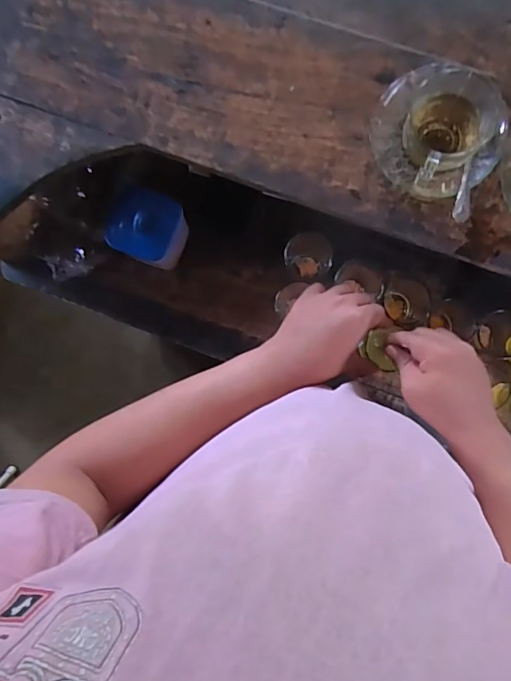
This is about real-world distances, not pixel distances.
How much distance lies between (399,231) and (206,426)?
0.297m

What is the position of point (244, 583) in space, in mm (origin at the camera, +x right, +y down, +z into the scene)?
(-5, 117, 223)

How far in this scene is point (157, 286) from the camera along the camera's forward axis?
0.673m

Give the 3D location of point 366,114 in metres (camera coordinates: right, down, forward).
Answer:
(0.123, -0.252, 0.512)

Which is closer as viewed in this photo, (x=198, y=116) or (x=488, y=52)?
(x=198, y=116)

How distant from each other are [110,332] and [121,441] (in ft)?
3.670

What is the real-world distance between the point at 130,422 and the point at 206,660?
27.2 cm

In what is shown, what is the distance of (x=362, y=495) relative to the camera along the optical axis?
304 mm

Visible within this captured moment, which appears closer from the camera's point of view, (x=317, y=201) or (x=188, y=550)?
(x=188, y=550)

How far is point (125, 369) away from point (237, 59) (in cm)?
113.7

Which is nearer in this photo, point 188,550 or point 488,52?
point 188,550

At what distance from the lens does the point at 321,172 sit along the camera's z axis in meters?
0.521

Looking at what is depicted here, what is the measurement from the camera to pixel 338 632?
0.217 m

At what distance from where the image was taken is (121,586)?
214 millimetres

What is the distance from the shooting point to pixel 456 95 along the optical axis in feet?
1.500

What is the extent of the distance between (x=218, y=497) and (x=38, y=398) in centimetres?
142.2

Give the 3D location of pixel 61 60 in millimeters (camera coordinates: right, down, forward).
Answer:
(-234, -338, 556)

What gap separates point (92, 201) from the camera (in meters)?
0.632

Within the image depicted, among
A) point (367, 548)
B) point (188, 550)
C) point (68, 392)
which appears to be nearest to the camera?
point (188, 550)

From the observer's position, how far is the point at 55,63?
55.7 centimetres

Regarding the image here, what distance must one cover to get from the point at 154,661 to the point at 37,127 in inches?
22.90

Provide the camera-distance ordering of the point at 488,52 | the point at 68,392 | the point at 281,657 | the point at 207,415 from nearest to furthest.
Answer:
the point at 281,657
the point at 207,415
the point at 488,52
the point at 68,392

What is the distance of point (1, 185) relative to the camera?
56.0 cm
